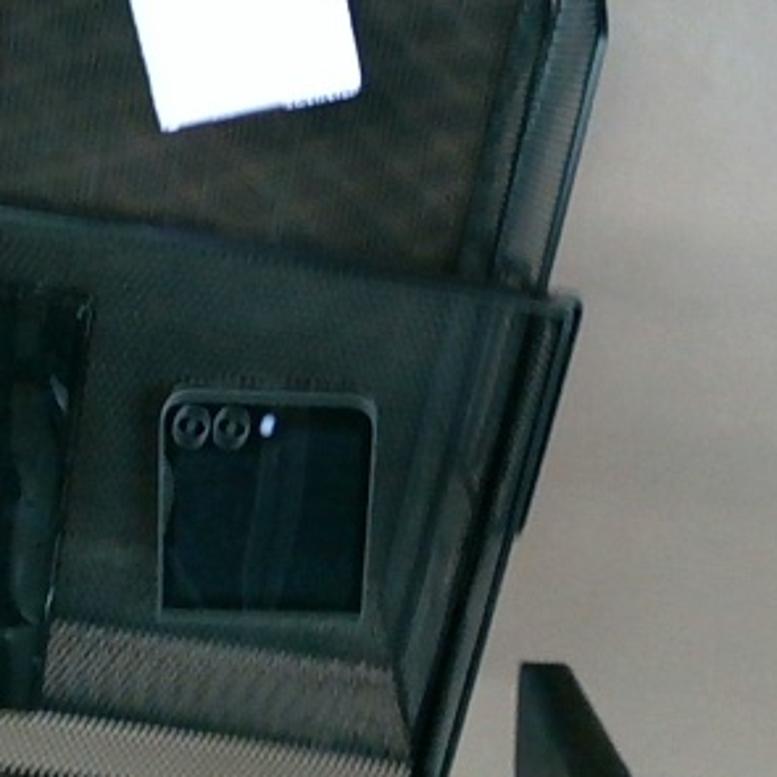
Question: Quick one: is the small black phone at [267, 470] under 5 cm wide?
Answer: No.

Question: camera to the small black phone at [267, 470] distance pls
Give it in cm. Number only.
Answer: 33.8

